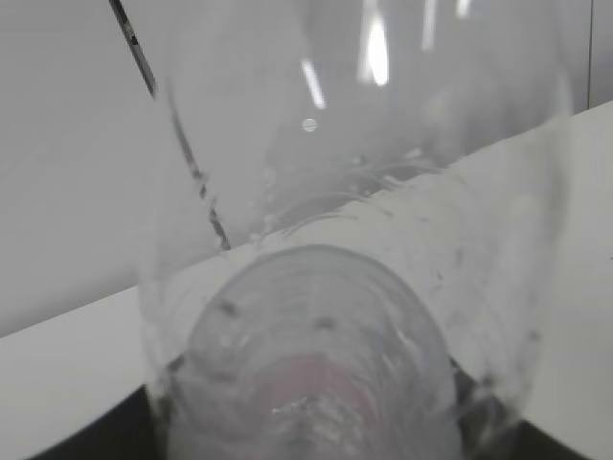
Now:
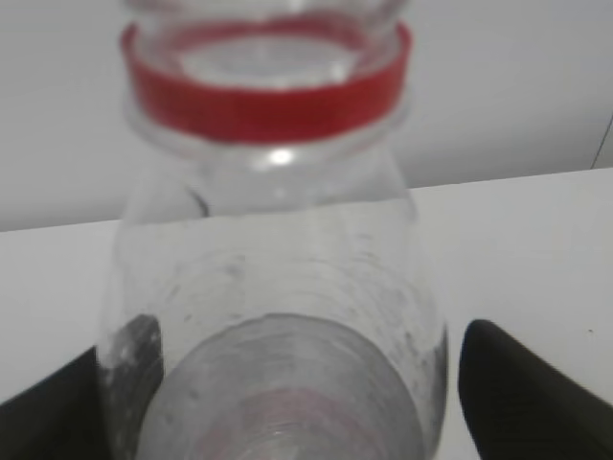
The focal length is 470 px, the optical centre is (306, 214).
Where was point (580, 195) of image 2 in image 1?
[575, 140]
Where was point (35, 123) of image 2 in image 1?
[58, 216]
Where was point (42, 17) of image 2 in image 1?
[41, 123]
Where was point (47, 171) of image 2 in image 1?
[79, 256]
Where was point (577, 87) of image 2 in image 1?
[538, 43]
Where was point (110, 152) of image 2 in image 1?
[129, 225]
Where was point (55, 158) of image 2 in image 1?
[82, 243]
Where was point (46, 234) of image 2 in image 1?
[91, 313]
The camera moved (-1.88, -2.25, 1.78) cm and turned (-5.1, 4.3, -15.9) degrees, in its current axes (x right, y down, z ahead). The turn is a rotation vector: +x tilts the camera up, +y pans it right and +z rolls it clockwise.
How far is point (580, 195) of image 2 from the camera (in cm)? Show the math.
Match in image 1: (575, 140)
Lens distortion: small
Without the rotation = (575, 140) rotated by (5.1, -4.3, 15.9) degrees = (548, 171)
Disparity in x = 548 − 580 = -32 px
Pixels from centre = 548 − 306 = 242 px
Depth = (focal length × move right − pixels from centre × move ahead) ÷ disparity = (470 × (-1.88) − 242 × 1.78) ÷ (-32) = (-883.6 − 430.76) ÷ (-32) = -1314.36 ÷ (-32) = 41.1 cm
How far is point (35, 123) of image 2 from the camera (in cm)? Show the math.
Match in image 1: (58, 216)
Lens distortion: small
Without the rotation = (58, 216) rotated by (5.1, -4.3, 15.9) degrees = (24, 97)
Disparity in y = 97 − 123 = -26 px
Pixels from centre = 97 − 214 = -117 px
Depth = (focal length × move down − pixels from centre × move ahead) ÷ disparity = (470 × (-2.25) − (-117) × 1.78) ÷ (-26) = (-1057.5 − (-208.26)) ÷ (-26) = -849.24 ÷ (-26) = 32.7 cm
